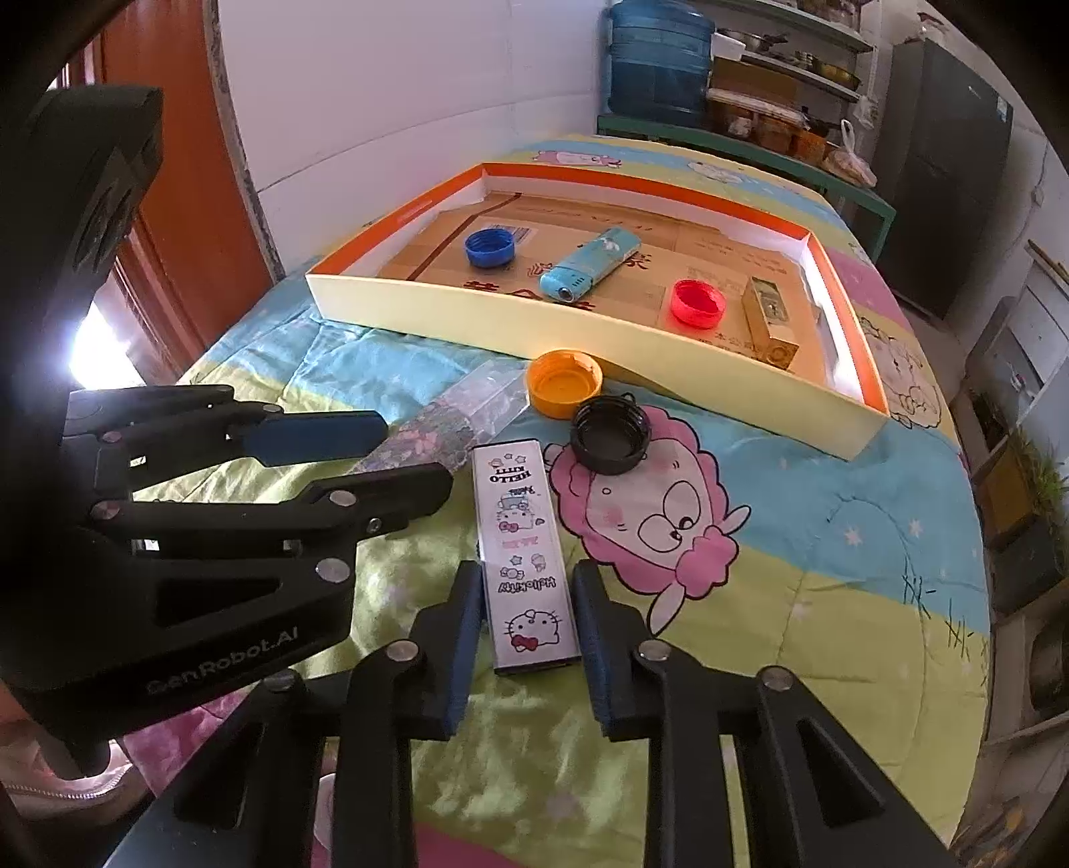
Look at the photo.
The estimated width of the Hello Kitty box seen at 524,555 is 0.025 m.
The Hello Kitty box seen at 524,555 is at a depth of 0.122 m.
